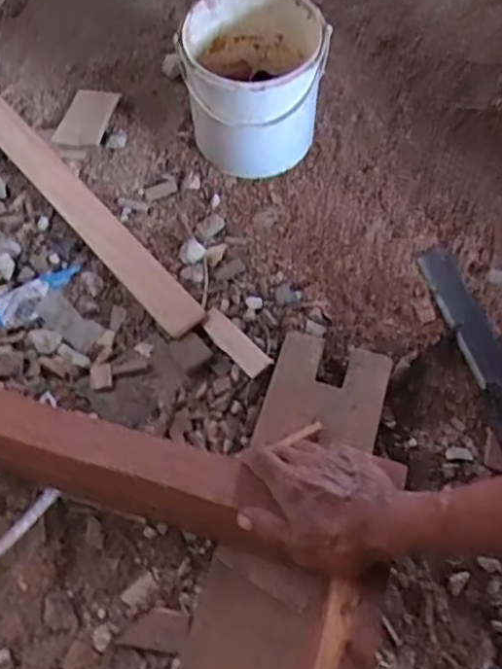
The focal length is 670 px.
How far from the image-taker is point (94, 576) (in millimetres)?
712

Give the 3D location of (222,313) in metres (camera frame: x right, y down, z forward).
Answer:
(-0.037, -0.027, 0.849)

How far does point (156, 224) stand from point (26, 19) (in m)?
0.498

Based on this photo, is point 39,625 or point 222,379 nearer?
point 39,625

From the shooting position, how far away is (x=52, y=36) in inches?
43.43

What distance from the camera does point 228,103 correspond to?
80.8 cm

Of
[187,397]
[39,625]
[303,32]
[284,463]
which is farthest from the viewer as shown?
[303,32]

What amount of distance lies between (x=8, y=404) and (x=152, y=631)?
26.8 cm

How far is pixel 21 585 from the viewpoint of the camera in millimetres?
703

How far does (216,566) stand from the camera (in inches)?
26.68

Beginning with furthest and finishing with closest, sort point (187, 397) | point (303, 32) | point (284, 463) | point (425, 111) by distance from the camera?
point (425, 111) → point (303, 32) → point (187, 397) → point (284, 463)

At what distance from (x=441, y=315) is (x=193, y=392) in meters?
0.337

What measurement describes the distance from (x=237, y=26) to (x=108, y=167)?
0.276 metres

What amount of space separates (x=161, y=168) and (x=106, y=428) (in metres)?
0.470

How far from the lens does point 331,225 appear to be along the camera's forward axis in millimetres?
918

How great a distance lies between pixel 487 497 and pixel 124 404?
444 mm

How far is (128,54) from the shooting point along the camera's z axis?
1.031 m

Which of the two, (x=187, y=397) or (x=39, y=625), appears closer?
(x=39, y=625)

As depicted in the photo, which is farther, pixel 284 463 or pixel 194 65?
pixel 194 65

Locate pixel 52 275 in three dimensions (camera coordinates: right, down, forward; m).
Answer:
(-0.267, -0.079, 0.880)

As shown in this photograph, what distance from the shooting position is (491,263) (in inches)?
35.80

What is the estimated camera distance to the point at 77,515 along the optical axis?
2.384ft

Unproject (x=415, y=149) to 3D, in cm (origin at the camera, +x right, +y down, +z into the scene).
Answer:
(24.8, -27.9, 99.5)
